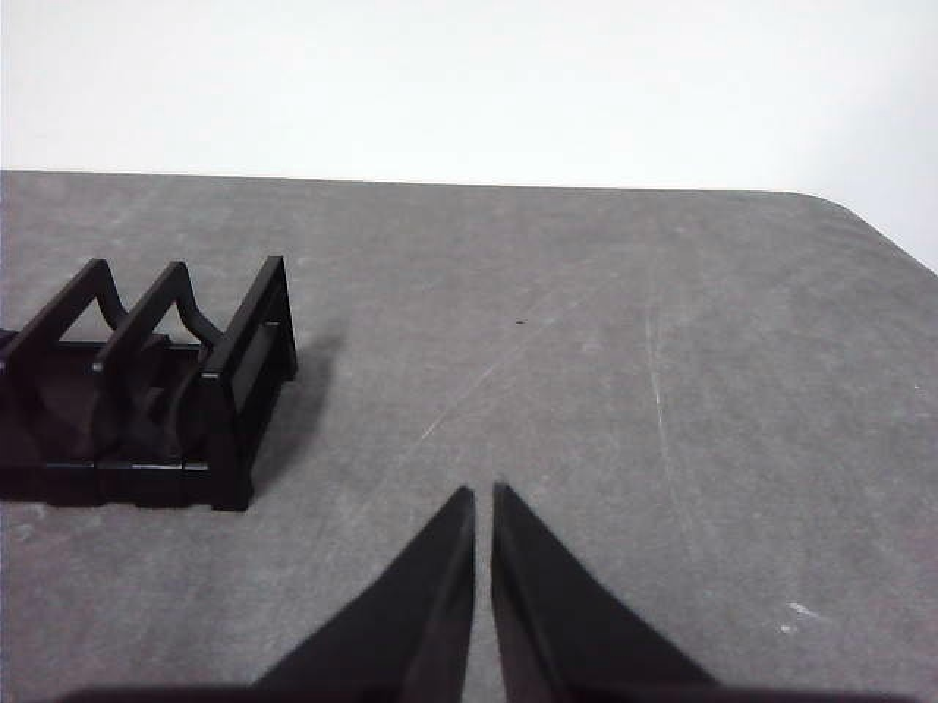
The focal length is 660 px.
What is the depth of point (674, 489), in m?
0.342
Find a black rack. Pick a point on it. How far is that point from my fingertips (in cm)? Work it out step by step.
Where the fingertips would meet: pixel (485, 508), depth ≈ 12.3 cm
Black rack: pixel (141, 418), depth ≈ 30.8 cm
Ahead = object depth − fingertip depth = 30.8 − 12.3 = 18.5 cm
Right of the fingertips ≈ -15.8 cm
Down from the fingertips ≈ 0.2 cm
Distance = √(ahead² + right² + down²) = √(18.5² + (-15.8)² + 0.2²) = 24.3 cm
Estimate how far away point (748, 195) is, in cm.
74.0
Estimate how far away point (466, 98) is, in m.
0.674
